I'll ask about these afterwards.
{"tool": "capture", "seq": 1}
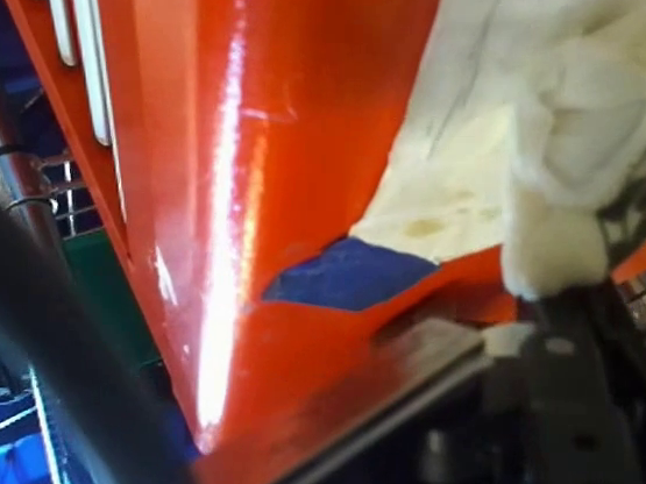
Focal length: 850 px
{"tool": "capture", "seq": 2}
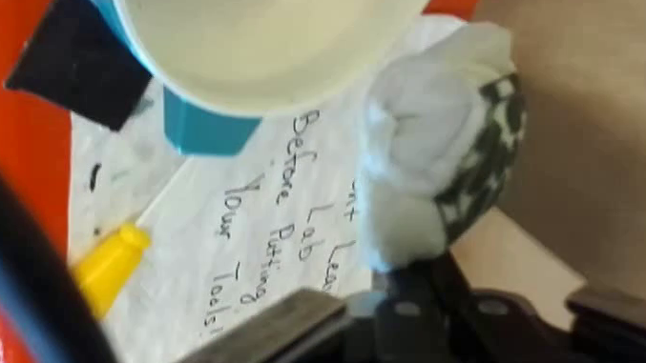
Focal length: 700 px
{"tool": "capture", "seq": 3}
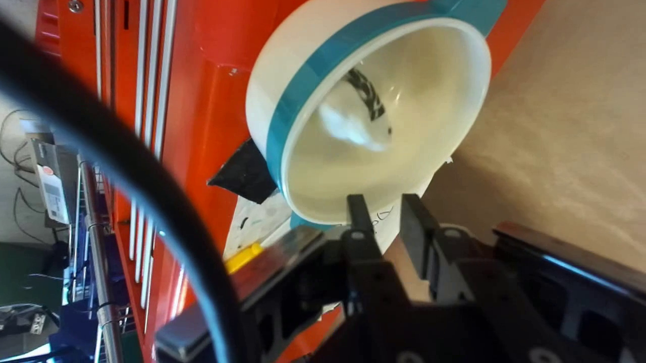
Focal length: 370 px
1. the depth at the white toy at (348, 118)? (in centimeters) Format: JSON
{"answer_cm": 21.6}
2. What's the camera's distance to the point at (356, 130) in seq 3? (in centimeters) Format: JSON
{"answer_cm": 22.1}
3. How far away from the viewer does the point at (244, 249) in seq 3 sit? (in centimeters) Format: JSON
{"answer_cm": 29.7}
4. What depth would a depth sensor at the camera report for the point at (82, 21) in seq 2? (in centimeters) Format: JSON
{"answer_cm": 23.0}
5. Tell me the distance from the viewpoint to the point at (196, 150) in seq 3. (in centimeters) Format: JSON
{"answer_cm": 21.9}
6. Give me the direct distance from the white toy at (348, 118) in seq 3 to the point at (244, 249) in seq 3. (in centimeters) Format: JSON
{"answer_cm": 14.5}
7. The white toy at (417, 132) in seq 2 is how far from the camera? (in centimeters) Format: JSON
{"answer_cm": 14.4}
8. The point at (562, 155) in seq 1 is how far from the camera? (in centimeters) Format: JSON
{"answer_cm": 14.1}
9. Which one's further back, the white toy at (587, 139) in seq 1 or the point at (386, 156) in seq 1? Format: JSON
{"answer": "point at (386, 156) in seq 1"}
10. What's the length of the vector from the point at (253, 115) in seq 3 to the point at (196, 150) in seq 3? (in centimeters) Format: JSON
{"answer_cm": 5.7}
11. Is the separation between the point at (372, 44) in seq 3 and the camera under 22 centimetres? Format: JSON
{"answer": true}
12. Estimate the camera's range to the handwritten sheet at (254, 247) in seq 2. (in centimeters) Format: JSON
{"answer_cm": 36.1}
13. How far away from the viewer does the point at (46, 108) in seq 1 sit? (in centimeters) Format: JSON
{"answer_cm": 55.3}
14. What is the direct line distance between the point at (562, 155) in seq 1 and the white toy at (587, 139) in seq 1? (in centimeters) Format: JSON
{"answer_cm": 0.5}
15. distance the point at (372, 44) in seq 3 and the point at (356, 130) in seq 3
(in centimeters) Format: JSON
{"answer_cm": 8.5}
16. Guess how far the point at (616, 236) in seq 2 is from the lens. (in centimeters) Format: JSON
{"answer_cm": 59.3}
